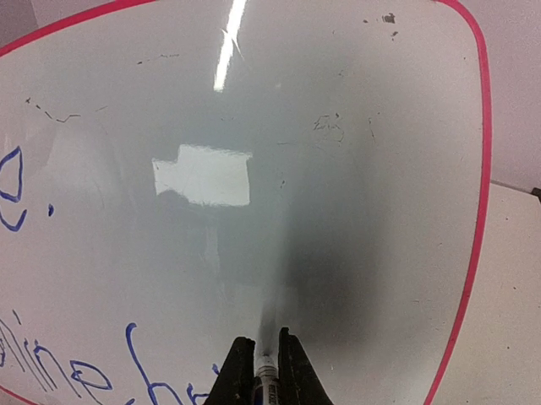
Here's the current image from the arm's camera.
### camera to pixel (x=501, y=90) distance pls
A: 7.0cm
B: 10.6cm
B

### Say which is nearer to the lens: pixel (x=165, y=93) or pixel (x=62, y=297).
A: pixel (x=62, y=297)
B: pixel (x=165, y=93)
B

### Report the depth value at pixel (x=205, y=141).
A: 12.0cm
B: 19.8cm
A

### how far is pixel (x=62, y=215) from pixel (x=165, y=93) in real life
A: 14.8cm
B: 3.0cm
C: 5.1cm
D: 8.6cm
D

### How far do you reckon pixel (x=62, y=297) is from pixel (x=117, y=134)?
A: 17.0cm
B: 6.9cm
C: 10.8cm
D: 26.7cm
C

